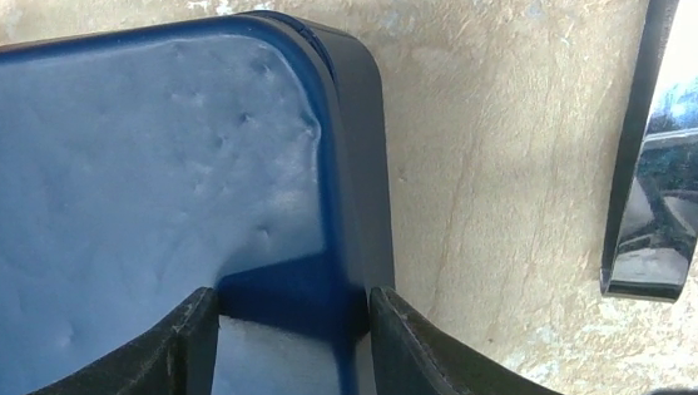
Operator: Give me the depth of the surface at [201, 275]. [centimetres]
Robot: Approx. 14.2cm
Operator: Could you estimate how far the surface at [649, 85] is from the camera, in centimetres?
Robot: Approx. 15.1cm
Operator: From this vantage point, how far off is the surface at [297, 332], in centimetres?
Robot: Approx. 13.9cm
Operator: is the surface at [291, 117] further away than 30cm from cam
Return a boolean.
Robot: False
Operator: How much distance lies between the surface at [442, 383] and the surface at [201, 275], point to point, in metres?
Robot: Approx. 0.081m
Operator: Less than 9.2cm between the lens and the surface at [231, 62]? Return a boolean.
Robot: False
